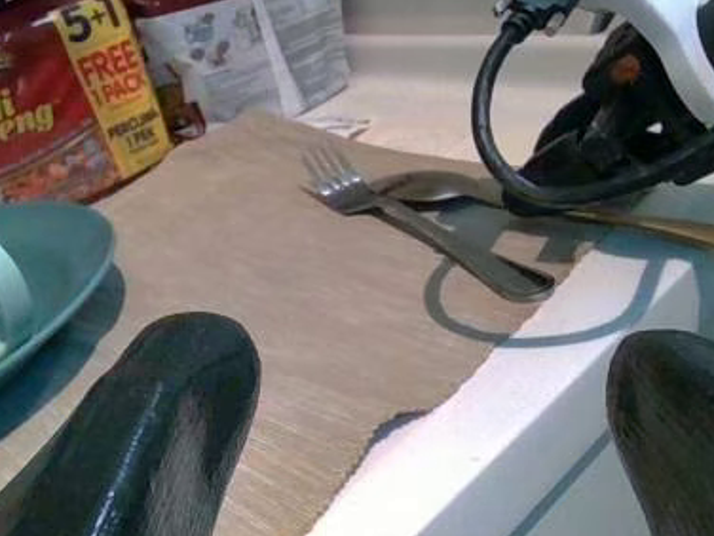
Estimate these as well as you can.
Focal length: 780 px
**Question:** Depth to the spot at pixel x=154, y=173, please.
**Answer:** 52.2 centimeters

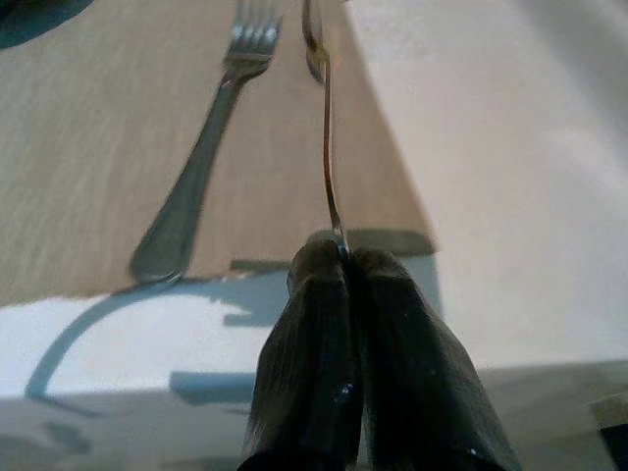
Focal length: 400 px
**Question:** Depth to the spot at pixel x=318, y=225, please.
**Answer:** 15.7 centimeters

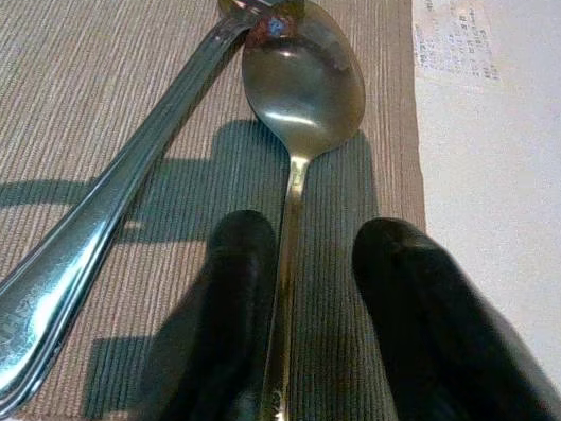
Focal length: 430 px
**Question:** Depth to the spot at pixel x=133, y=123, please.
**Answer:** 11.6 centimeters

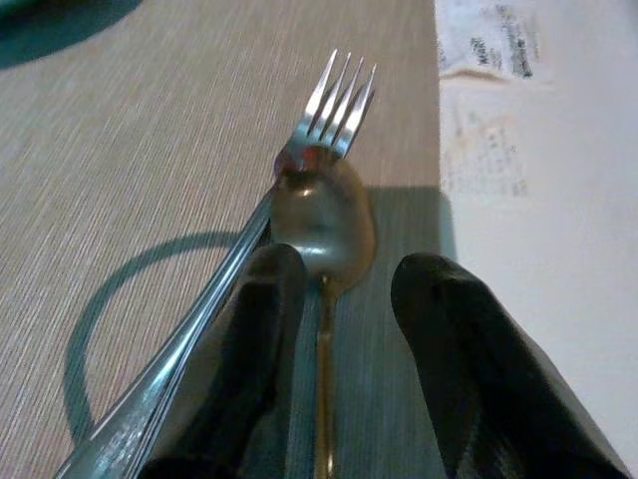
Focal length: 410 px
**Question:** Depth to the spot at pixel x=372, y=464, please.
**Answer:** 11.8 centimeters

